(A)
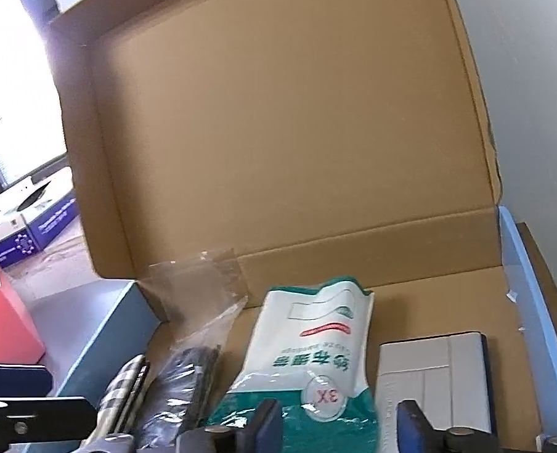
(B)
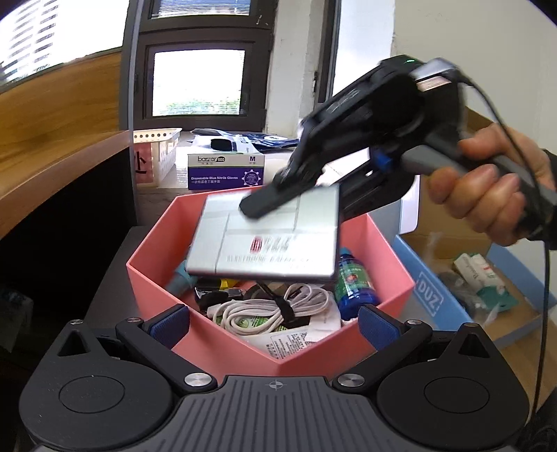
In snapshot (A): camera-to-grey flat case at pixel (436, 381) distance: 9.3 in.
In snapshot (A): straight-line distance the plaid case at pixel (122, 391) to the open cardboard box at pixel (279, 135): 8.6 in.
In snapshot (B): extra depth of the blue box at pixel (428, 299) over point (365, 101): 7.2 in.
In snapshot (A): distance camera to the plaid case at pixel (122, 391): 11.6 in.
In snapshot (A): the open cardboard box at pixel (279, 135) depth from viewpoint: 13.6 in.
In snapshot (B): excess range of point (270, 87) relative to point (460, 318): 31.7 in.
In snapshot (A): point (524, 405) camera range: 8.2 in.
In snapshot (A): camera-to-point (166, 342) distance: 15.5 in.
